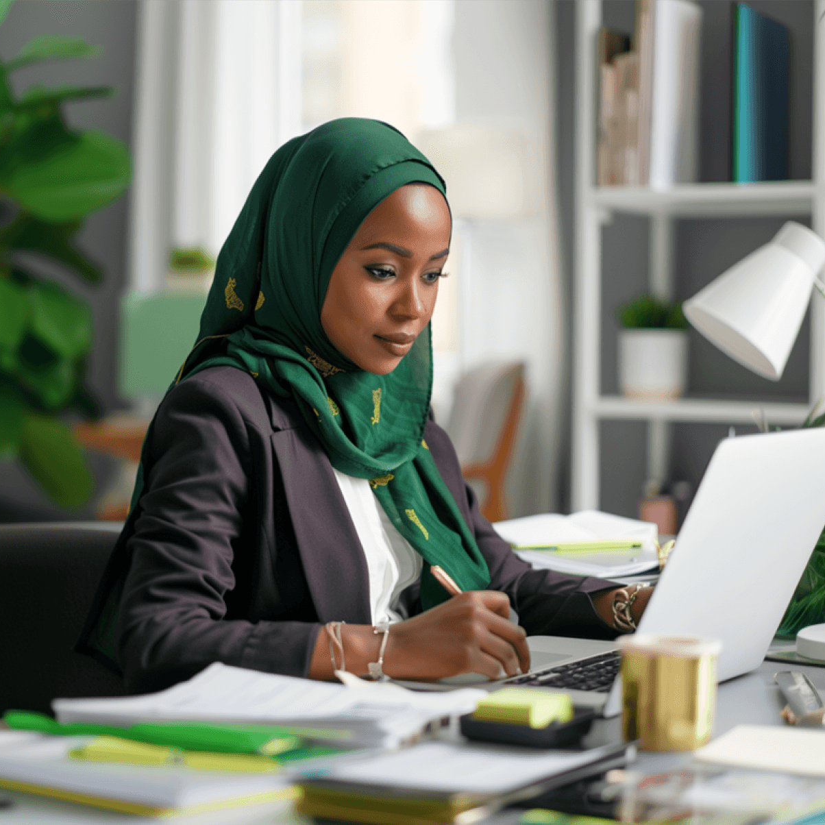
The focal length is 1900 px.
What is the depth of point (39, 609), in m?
1.92
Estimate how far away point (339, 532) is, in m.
1.82
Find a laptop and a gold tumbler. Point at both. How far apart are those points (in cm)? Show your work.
Laptop: pixel (724, 558), depth ≈ 152.2 cm
Gold tumbler: pixel (668, 691), depth ≈ 143.8 cm
Gap in the image plane ≈ 10.9 cm
Depth gap = 152.2 - 143.8 = 8.4 cm
Straight-line distance = √(gap in the image plane² + depth gap²) = √(10.9² + 8.4²) = 13.8 cm
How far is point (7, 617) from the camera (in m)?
1.91
